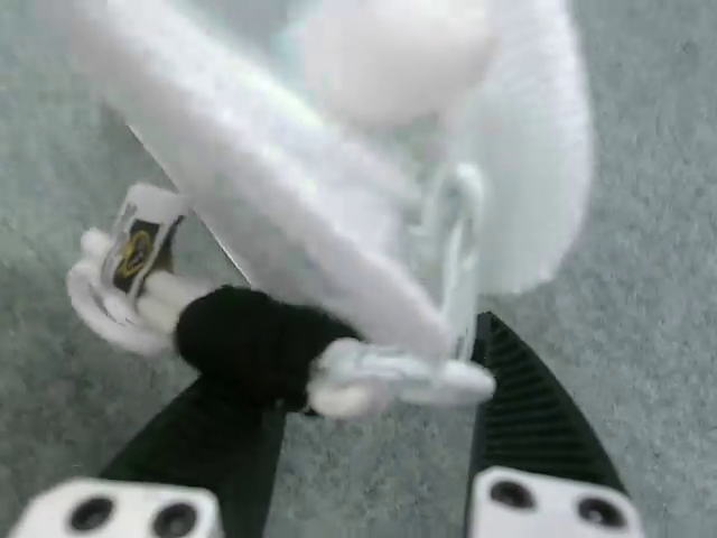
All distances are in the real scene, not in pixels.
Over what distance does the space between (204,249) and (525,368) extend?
0.17 m

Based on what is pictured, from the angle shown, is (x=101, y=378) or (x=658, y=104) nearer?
(x=101, y=378)

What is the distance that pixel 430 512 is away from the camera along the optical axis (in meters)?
0.23

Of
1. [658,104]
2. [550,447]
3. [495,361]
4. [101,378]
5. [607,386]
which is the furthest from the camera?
[658,104]

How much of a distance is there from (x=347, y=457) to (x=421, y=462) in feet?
0.12

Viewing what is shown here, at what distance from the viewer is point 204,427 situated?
0.305 ft

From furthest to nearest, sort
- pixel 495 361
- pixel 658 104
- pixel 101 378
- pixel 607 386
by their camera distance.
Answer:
pixel 658 104
pixel 607 386
pixel 101 378
pixel 495 361

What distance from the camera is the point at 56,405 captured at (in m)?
0.21

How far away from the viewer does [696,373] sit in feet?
0.92

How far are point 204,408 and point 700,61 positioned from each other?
39.3 cm

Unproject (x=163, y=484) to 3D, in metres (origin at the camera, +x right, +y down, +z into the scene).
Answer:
(-0.029, 0.033, 0.078)

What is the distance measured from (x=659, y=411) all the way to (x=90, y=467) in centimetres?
27.7

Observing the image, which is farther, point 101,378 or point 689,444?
point 689,444

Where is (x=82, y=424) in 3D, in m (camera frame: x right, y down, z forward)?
(-0.112, 0.066, 0.212)

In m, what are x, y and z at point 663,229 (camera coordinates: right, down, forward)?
(0.183, -0.021, 0.300)

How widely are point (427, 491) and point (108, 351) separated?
0.510 ft

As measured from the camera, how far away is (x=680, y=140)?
0.32 m

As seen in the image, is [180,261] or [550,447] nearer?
[550,447]

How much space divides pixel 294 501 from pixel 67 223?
0.16m

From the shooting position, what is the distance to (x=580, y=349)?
269mm

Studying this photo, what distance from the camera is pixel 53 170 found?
0.23 m

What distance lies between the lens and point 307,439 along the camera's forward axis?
229mm

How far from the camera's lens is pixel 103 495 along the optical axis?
2.87 inches
